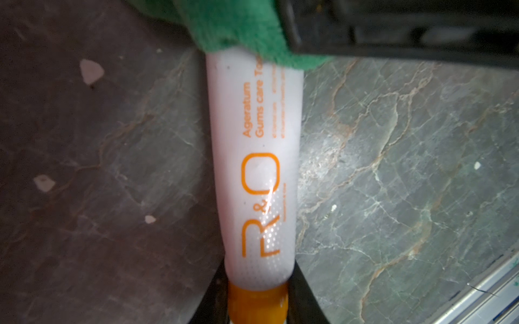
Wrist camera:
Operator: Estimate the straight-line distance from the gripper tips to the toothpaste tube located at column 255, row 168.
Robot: 2.3 inches
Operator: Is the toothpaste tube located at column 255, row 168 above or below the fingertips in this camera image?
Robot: above
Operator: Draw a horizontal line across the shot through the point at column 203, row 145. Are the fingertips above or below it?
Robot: below
